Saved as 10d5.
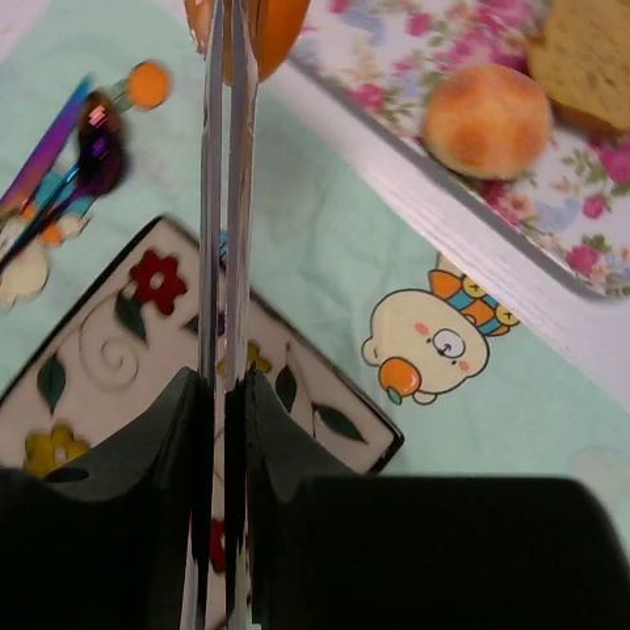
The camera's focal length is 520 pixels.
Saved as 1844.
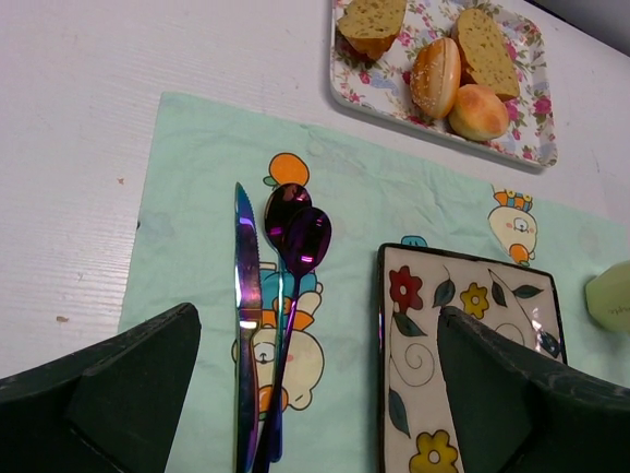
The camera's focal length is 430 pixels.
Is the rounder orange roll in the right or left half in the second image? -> right
